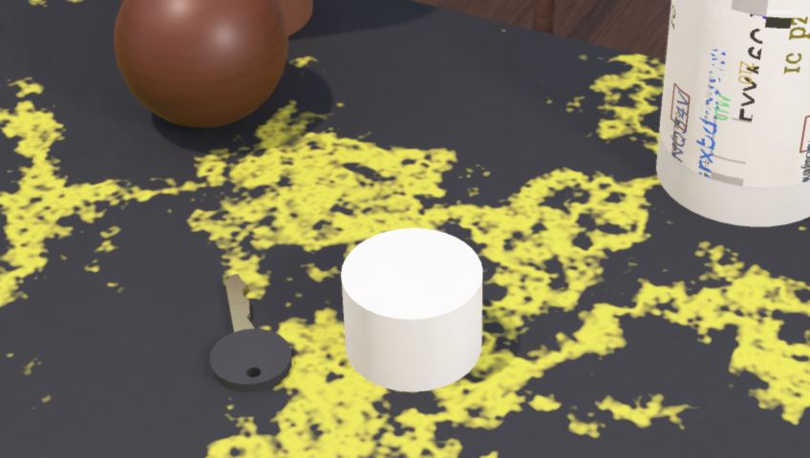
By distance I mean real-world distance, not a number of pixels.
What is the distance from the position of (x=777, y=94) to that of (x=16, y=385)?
0.229 metres

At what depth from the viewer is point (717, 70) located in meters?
0.464

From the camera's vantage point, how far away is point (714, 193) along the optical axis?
489mm

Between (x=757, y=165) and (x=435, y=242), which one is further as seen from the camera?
(x=757, y=165)

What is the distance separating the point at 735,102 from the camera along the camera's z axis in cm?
46.6

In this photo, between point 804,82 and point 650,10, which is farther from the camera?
point 650,10

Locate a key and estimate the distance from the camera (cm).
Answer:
(248, 348), 44.9 cm

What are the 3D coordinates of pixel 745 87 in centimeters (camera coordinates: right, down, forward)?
(9.8, -4.1, 46.2)

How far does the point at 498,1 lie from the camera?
2.439 m

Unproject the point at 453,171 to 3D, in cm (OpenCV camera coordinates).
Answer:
(1.5, -1.9, 51.7)

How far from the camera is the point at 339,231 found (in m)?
0.494

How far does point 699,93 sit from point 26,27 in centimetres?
25.8

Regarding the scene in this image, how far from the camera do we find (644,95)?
549mm

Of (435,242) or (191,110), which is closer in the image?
(435,242)

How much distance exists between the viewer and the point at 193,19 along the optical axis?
500mm

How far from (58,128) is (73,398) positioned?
0.132m

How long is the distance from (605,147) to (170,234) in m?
0.144

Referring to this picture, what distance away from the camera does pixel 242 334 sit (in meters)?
0.453
